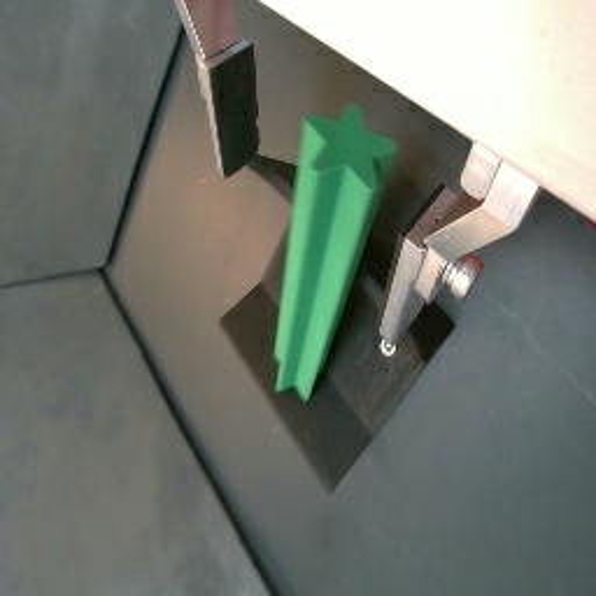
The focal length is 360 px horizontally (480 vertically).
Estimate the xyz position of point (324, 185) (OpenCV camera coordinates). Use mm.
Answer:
(12, -30, 130)

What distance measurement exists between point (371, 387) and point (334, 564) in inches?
4.57

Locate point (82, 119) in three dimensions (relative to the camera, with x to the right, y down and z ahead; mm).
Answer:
(-195, -125, 336)

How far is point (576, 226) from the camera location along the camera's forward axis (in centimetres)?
18.0

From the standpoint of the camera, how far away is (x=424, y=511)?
0.234 meters

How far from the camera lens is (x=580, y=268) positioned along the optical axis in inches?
7.10

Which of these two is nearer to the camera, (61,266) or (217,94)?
(217,94)

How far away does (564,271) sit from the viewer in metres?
0.184

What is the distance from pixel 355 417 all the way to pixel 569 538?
12.3cm

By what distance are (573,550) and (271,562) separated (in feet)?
0.713

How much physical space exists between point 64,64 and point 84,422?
0.249 metres

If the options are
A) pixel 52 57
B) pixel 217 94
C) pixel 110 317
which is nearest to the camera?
pixel 217 94

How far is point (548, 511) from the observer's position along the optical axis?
7.73 inches

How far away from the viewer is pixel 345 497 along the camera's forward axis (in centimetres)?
26.6

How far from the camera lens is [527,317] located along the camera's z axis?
0.638 ft

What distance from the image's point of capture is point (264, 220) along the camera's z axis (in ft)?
0.934

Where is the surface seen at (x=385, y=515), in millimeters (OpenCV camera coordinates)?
(65, 113, 249)

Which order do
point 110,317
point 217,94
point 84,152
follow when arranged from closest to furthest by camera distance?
point 217,94 → point 84,152 → point 110,317

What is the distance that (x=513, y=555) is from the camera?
208 millimetres

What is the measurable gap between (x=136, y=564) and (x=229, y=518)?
0.273 ft

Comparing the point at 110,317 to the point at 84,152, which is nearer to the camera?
the point at 84,152

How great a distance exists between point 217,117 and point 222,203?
160mm

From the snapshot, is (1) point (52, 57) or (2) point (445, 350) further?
(1) point (52, 57)
